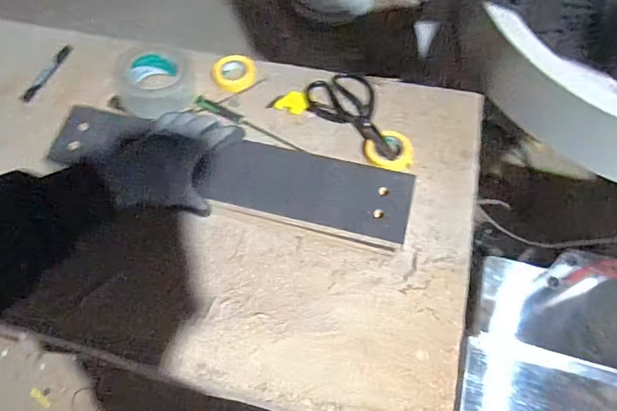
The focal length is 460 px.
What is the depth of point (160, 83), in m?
0.684
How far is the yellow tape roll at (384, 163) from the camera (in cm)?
64.6
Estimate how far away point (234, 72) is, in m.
0.723
